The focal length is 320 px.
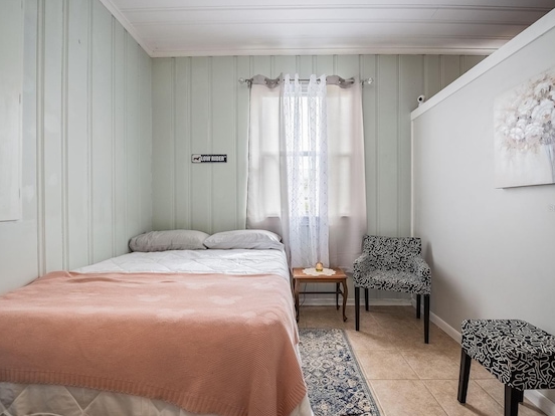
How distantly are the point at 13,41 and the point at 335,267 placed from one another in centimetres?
322

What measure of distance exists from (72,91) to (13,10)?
877 mm

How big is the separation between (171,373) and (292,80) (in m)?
3.32

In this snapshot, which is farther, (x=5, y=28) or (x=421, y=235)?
(x=421, y=235)

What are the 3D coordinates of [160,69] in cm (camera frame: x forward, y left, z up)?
(369, 140, 165)

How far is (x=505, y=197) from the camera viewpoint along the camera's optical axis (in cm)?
220

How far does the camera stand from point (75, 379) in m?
1.09

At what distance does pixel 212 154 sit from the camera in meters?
3.68

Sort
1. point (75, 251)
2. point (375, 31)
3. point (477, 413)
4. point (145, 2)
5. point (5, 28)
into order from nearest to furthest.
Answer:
point (5, 28) → point (477, 413) → point (75, 251) → point (145, 2) → point (375, 31)

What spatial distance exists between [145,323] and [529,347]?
68.4 inches

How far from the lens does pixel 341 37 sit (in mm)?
3421

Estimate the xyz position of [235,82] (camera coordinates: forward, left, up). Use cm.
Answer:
(369, 50, 147)

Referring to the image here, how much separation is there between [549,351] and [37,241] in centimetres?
281

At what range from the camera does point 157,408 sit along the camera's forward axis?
111 cm

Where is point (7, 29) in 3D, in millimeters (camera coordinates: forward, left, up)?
(1347, 1205, 796)

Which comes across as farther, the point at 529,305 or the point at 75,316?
the point at 529,305

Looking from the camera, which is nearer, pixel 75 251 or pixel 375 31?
pixel 75 251

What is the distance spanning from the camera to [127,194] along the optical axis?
10.1ft

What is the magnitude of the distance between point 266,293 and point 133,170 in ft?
7.68

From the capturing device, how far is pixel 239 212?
3685mm

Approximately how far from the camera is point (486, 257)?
7.96ft

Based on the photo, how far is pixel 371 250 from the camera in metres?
3.41

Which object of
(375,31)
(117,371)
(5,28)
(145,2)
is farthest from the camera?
(375,31)
